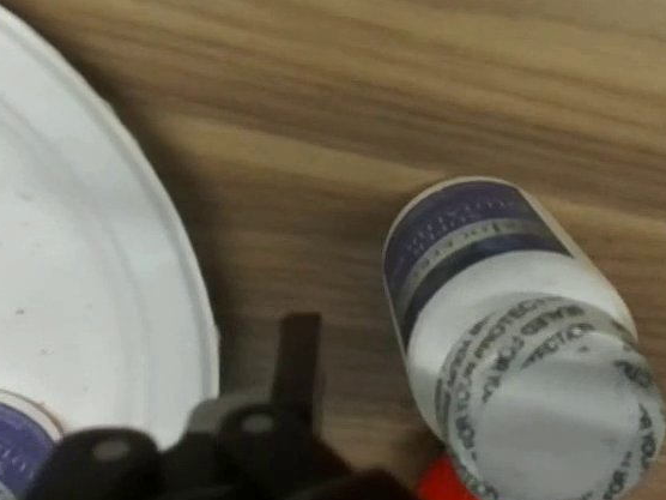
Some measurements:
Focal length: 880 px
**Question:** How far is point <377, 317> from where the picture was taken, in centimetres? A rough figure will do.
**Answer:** Around 24 centimetres

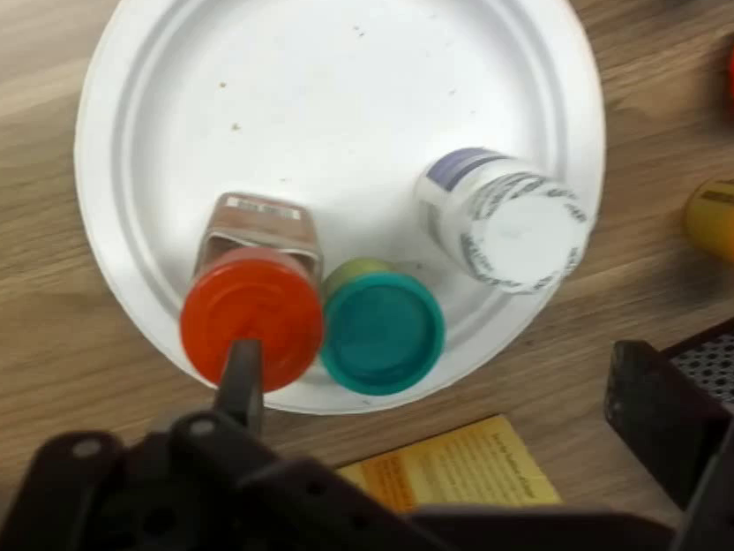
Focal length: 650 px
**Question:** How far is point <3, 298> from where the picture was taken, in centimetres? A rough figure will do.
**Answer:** Around 28 centimetres

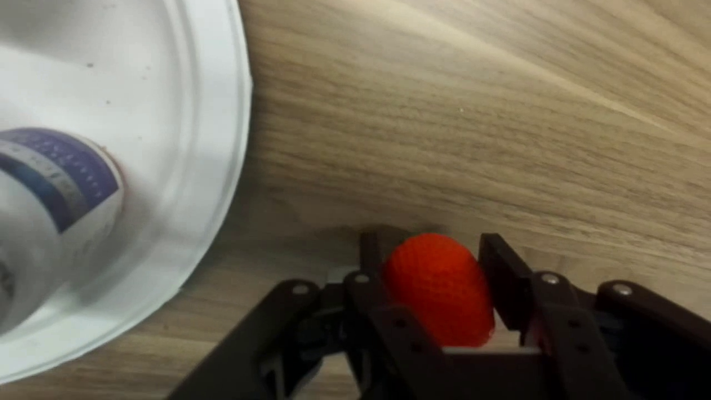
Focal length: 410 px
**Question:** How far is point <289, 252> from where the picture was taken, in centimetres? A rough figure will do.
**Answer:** Around 18 centimetres

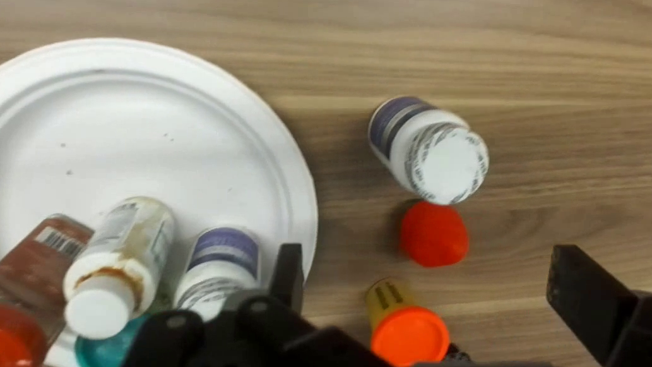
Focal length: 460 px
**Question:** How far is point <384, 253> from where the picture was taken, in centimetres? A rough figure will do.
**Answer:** Around 33 centimetres

